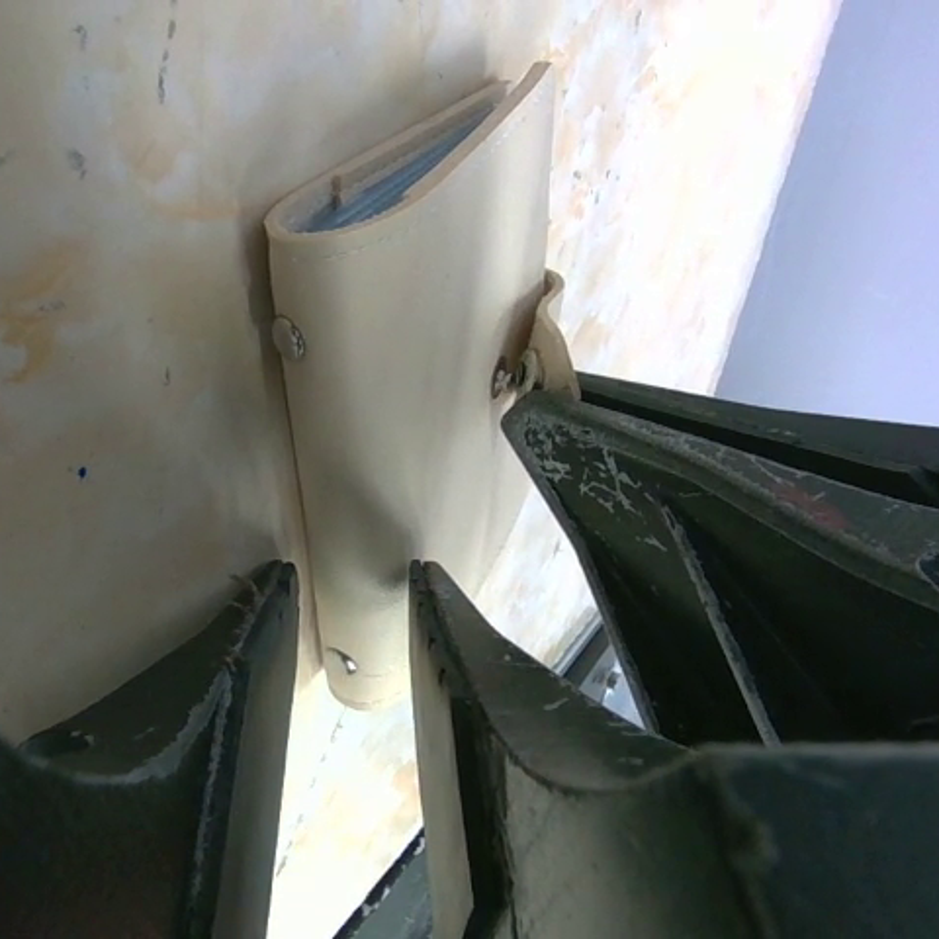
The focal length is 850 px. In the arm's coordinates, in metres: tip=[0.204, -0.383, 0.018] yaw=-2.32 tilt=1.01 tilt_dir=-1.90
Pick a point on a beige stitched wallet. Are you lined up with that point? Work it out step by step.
Beige stitched wallet: at (407, 235)
Where the gripper would land, going straight down: (339, 577)
Offset right in the picture ~ 0.004 m
Offset up in the picture ~ 0.061 m
Picture right, in the arm's axes = (cos(yaw), sin(yaw)) = (cos(-2.32), sin(-2.32)) = (-0.681, -0.732)
Picture up, in the arm's axes = (-sin(yaw), cos(yaw)) = (0.732, -0.681)
Move = offset right * picture right + offset up * picture up = 0.004 * (-0.681, -0.732) + 0.061 * (0.732, -0.681) = (0.042, -0.044) m
Goal = tip + move = (0.204, -0.383) + (0.042, -0.044) = (0.246, -0.427) m
Length of the move = sqrt(0.042**2 + (-0.044)**2) = 0.061 m
Lined up (within 0.02 m)? 0.061 >= 0.02, so no
